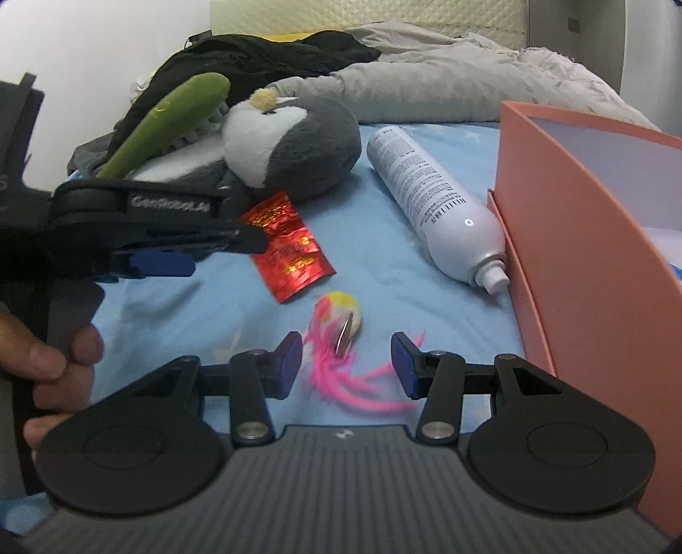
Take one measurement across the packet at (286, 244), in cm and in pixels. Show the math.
Actual size ≈ 5.7 cm
Edges: (254, 264), (309, 231)
Size in the image = sqrt((309 - 254)^2 + (264 - 231)^2) = 64 px
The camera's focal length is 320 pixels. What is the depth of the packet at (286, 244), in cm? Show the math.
Depth = focal length * actual size / size in the image = 320 * 5.7 / 64 = 28.5 cm
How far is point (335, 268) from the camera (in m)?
0.26
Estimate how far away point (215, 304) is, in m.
0.24
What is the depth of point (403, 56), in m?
0.67
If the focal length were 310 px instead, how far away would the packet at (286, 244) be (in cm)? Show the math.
Depth = focal length * actual size / size in the image = 310 * 5.7 / 64 = 27.6 cm
